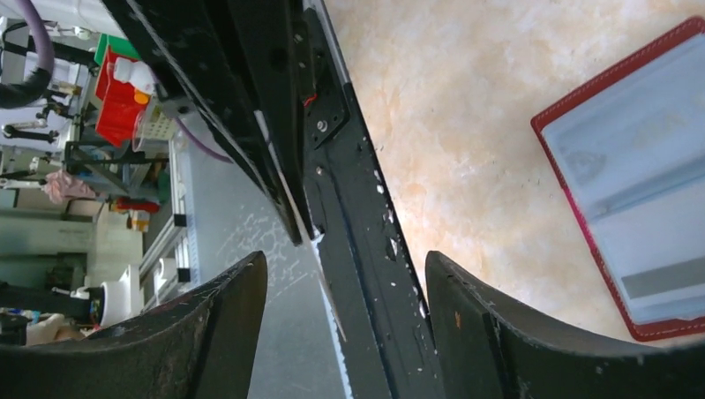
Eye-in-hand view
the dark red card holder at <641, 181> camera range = 8.6 inches.
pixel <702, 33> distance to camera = 8.1 inches.
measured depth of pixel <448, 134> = 13.3 inches.
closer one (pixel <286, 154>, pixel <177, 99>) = Pixel <286, 154>.
